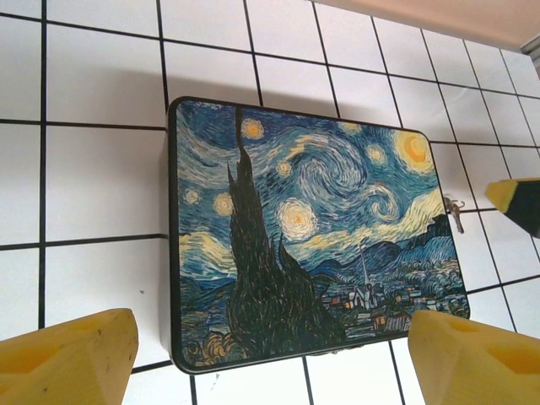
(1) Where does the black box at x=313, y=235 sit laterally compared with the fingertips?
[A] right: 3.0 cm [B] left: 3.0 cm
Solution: A
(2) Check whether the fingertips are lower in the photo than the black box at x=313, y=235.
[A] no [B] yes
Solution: B
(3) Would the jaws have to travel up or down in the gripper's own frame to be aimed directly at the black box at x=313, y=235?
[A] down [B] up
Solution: A
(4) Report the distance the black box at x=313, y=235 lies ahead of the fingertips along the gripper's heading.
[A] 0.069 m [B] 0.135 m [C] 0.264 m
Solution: B
